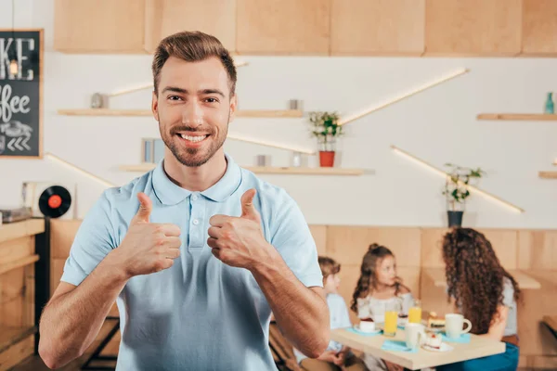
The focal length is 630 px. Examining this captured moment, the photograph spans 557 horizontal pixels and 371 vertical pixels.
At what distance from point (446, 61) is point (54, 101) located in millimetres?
2872

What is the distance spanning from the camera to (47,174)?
4645mm

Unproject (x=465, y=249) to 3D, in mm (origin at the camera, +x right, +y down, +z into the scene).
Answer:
(1083, 374, 3650)

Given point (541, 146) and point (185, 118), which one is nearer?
point (185, 118)

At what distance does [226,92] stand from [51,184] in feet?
11.8

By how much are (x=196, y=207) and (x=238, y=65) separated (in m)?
3.32

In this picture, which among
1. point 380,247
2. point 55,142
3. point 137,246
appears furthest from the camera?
point 55,142

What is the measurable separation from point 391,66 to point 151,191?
136 inches

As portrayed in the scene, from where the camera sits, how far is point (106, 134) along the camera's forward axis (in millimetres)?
4648

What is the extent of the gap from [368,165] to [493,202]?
0.94 m

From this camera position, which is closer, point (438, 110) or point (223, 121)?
point (223, 121)

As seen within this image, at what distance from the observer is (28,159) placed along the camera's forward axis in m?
4.64

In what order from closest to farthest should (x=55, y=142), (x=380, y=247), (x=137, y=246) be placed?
(x=137, y=246) < (x=380, y=247) < (x=55, y=142)

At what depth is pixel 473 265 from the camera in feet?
11.7

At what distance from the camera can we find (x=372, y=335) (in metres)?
3.09

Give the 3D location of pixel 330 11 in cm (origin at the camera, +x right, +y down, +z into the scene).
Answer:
(35, -117, 424)

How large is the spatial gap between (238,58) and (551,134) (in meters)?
2.32

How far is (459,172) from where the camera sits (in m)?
4.55

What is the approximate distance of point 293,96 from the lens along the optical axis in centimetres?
458

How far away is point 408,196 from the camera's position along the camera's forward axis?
457cm

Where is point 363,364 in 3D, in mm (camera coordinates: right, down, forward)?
(493, 1038, 3662)

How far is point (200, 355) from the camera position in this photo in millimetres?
1296

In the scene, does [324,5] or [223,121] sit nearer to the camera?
[223,121]
